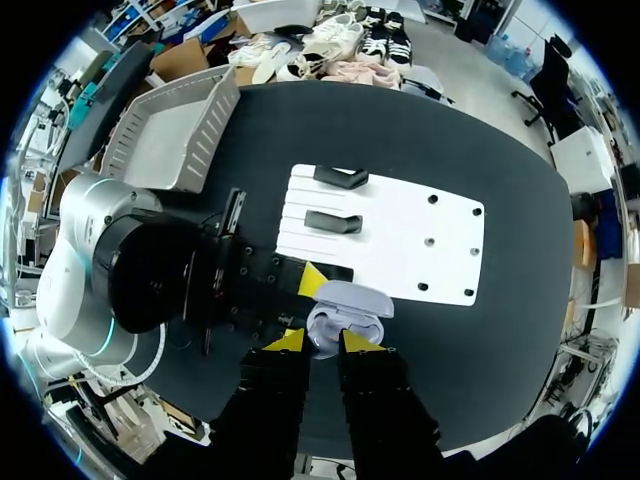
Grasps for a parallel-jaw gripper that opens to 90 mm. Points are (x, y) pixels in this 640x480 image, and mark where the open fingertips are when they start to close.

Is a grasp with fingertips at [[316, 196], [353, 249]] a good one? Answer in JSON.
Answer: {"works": false, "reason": "blocked"}

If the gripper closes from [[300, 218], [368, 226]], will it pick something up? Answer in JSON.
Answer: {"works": true}

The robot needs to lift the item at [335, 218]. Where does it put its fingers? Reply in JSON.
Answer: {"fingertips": [[332, 244], [335, 206]]}

